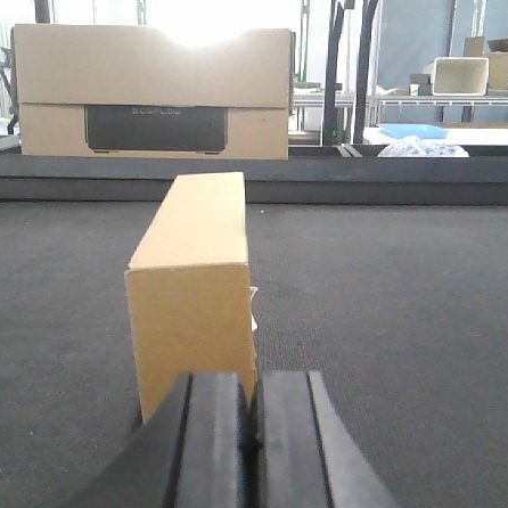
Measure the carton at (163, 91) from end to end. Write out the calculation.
Physical size ≈ 46.2 cm
Edges: (17, 89), (289, 94)
Size in the image = √((289 − 17)² + (94 − 89)²) = 272 px
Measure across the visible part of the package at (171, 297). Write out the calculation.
Physical size ≈ 6.3 cm
Edges: (127, 300), (251, 292)
Size in the image = √((251 − 127)² + (300 − 292)²) = 124 px
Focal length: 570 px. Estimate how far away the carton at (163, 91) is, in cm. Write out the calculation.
Distance = focal length × physical size / size in the image = 570 × 46.2 / 272 = 96.8 cm
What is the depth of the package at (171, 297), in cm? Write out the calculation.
Distance = focal length × physical size / size in the image = 570 × 6.3 / 124 = 29.0 cm
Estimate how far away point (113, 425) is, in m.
0.385
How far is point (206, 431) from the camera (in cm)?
9.5
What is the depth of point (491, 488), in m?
0.332
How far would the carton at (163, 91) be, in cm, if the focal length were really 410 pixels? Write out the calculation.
Distance = focal length × physical size / size in the image = 410 × 46.2 / 272 = 69.6 cm
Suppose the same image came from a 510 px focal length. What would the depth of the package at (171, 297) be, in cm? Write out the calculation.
Distance = focal length × physical size / size in the image = 510 × 6.3 / 124 = 25.9 cm
